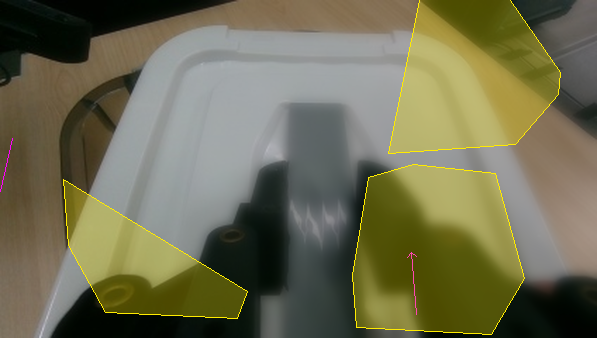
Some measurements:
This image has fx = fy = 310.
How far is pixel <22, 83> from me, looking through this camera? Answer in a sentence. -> The camera is 33.0 cm from pixel <22, 83>.
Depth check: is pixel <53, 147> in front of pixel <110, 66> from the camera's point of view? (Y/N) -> Y
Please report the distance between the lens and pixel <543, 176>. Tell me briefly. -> About 29.3 cm from the camera.
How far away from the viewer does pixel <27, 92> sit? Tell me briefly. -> Maybe 32.5 cm.
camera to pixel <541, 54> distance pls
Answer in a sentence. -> Its depth is about 142.0 cm.
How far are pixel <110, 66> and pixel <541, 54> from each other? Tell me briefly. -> Estimated: 177.7 cm.
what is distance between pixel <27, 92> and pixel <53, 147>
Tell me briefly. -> About 9.0 cm apart.
